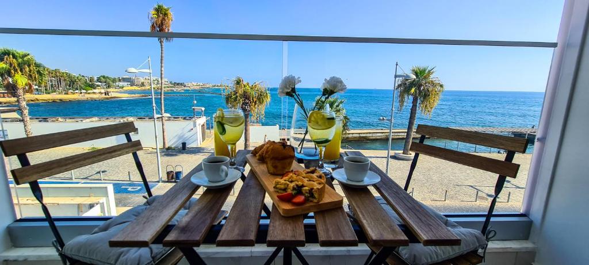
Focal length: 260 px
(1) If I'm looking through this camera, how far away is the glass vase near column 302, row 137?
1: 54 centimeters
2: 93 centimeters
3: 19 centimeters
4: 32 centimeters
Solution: 2
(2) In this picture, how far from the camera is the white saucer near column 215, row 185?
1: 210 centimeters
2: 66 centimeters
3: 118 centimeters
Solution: 2
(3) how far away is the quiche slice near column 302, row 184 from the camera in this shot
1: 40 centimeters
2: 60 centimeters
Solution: 2
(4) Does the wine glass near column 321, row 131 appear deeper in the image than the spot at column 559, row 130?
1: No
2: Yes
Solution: 1
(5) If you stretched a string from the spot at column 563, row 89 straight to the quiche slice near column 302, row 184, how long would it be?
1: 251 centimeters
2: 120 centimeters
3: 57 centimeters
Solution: 2
